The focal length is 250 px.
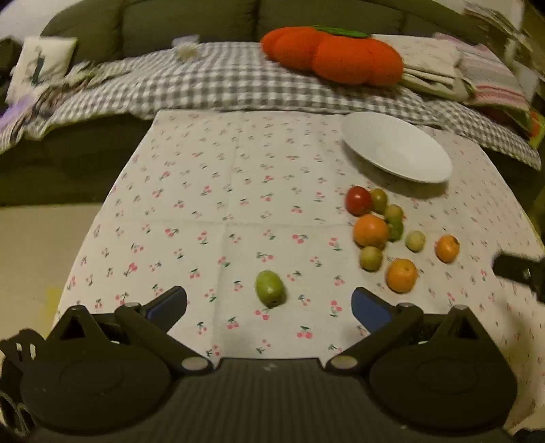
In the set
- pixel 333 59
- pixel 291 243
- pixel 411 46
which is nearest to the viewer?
pixel 291 243

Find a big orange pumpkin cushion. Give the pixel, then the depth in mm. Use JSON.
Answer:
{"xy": [334, 56], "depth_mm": 417}

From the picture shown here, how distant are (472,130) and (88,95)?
1045 millimetres

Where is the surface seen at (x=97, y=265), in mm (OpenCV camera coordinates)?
(-206, 43, 251)

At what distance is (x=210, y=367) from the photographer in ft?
0.196

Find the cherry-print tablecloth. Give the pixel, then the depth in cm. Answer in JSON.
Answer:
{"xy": [221, 211], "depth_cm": 31.1}

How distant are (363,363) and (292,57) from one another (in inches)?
22.25

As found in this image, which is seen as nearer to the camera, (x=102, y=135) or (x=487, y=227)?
(x=487, y=227)

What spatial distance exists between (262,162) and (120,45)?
3.239 ft

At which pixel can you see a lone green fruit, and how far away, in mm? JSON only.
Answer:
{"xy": [271, 288], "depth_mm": 227}

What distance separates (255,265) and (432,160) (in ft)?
1.198

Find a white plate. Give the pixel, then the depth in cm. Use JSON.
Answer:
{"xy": [399, 150], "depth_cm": 41.6}

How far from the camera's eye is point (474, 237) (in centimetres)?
29.8

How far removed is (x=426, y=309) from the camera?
9.05 inches

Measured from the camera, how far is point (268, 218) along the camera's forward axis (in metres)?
0.306

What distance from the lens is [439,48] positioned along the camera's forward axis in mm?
525

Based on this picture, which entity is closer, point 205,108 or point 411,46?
point 205,108

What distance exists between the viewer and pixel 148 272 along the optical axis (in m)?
0.253

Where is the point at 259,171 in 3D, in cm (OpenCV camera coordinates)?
(-1.5, -8.4, 36.3)

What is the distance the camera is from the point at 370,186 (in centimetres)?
34.9

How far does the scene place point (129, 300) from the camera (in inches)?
9.08
